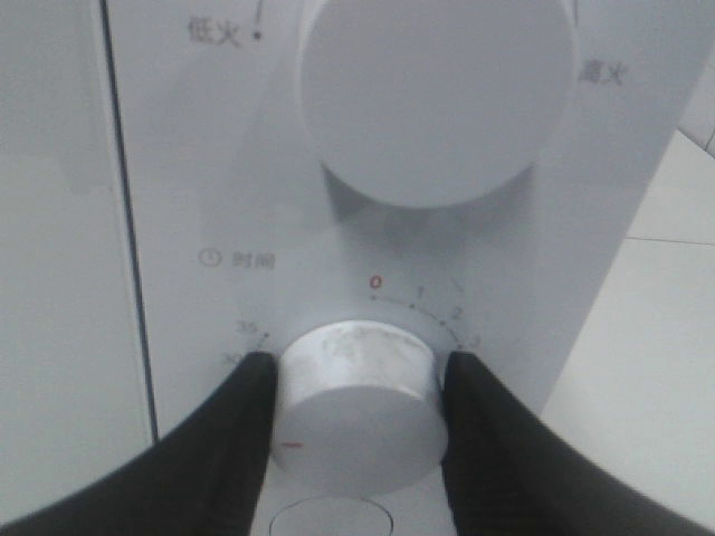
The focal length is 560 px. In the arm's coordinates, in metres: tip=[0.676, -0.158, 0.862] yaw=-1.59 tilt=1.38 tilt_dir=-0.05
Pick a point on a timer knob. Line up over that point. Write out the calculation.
Timer knob: at (355, 412)
Spot straight below the gripper: (359, 392)
Error right in the image ≈ -0.002 m
Error up in the image ≈ -0.013 m
Image right, in the arm's axes = (cos(yaw), sin(yaw)) = (cos(-1.59), sin(-1.59)) = (-0.019, -1.000)
Image up, in the arm's axes = (-sin(yaw), cos(yaw)) = (1.000, -0.019)
Move = error right × image right + error up × image up = -0.002 × (-0.019, -1.000) + (-0.013) × (1.000, -0.019) = (-0.013, 0.002) m
New position = tip + move = (0.676, -0.158) + (-0.013, 0.002) = (0.663, -0.156) m
Length of the move = √((-0.013)² + 0.002²) = 0.013 m
Already lined up (within 0.02 m)? 0.013 < 0.02, so yes
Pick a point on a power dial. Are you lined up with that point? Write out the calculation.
Power dial: at (436, 94)
Spot straight below the gripper: (359, 392)
Error right in the image ≈ -0.001 m
Error up in the image ≈ -0.015 m, after correcting for the viewing angle (in raw pixels, the point is above the landing spot)
Image right, in the arm's axes = (cos(yaw), sin(yaw)) = (cos(-1.59), sin(-1.59)) = (-0.019, -1.000)
Image up, in the arm's axes = (-sin(yaw), cos(yaw)) = (1.000, -0.019)
Move = error right × image right + error up × image up = -0.001 × (-0.019, -1.000) + (-0.015) × (1.000, -0.019) = (-0.015, 0.001) m
New position = tip + move = (0.676, -0.158) + (-0.015, 0.001) = (0.661, -0.157) m
Length of the move = √((-0.015)² + 0.001²) = 0.015 m
Lined up (within 0.02 m)? 0.015 < 0.02, so yes
